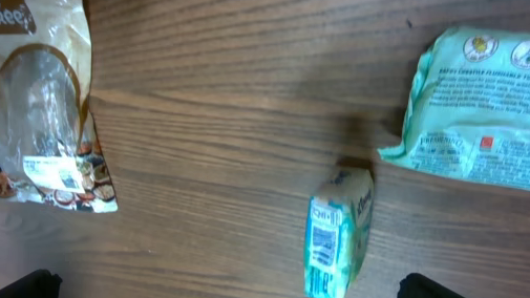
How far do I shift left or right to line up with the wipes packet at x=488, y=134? right: 0.119 m
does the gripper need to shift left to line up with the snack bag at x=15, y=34 yep
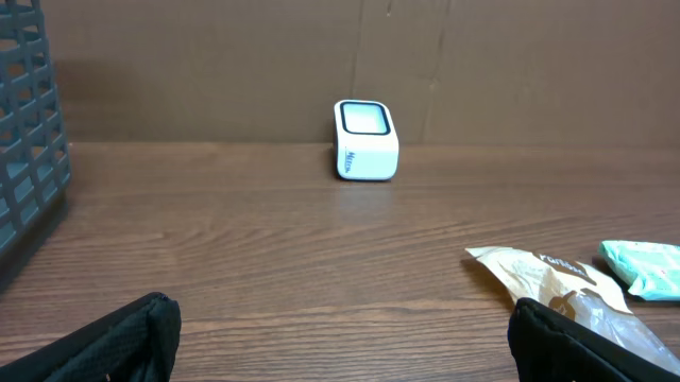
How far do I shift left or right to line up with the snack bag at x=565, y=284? right: 0.191 m
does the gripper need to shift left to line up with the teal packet nope
